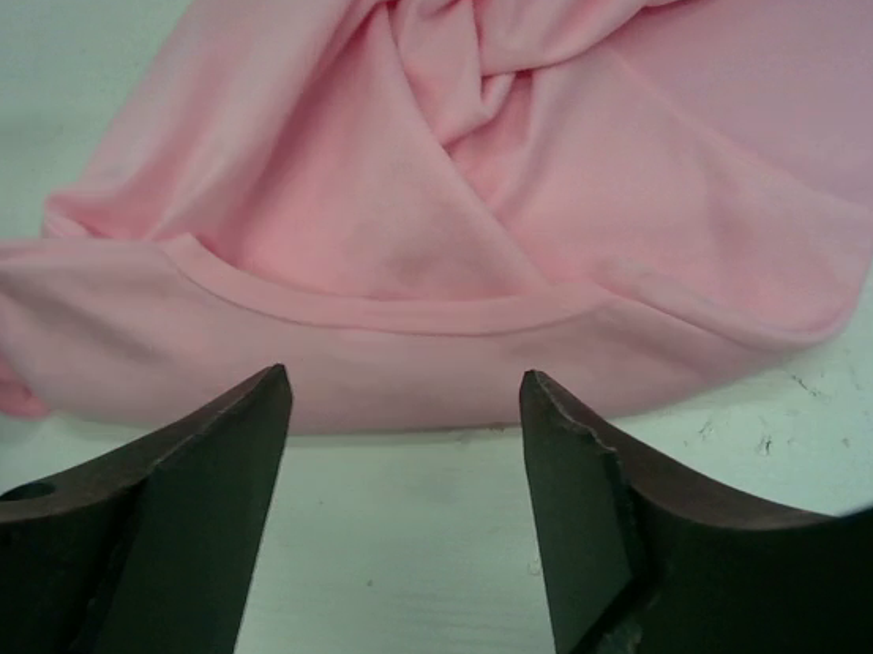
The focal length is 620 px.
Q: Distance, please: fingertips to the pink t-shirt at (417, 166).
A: 156 millimetres.
